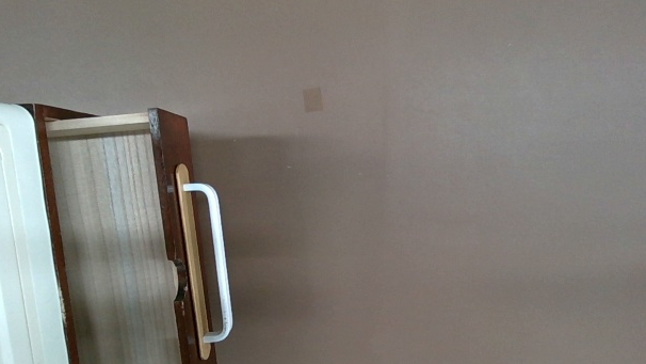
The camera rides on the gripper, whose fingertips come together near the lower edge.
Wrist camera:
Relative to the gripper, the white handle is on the left.
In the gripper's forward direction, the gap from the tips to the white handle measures twenty-six centimetres.
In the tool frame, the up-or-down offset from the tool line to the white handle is five centimetres up.
